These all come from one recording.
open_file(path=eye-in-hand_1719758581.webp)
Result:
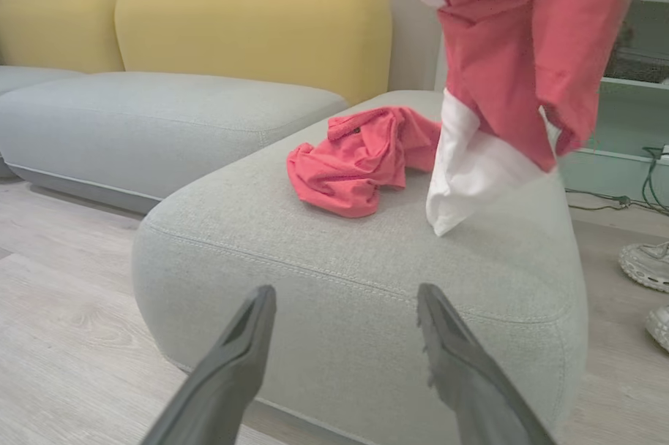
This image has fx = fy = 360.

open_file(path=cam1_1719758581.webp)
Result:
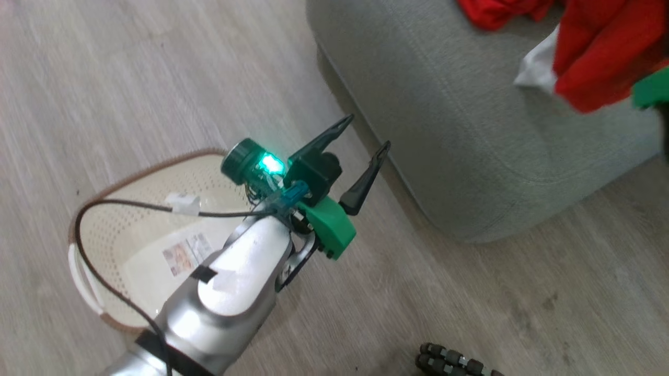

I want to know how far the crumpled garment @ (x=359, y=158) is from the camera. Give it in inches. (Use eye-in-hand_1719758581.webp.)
16.5 inches

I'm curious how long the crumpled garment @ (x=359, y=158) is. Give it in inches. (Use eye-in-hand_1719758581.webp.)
7.1 inches

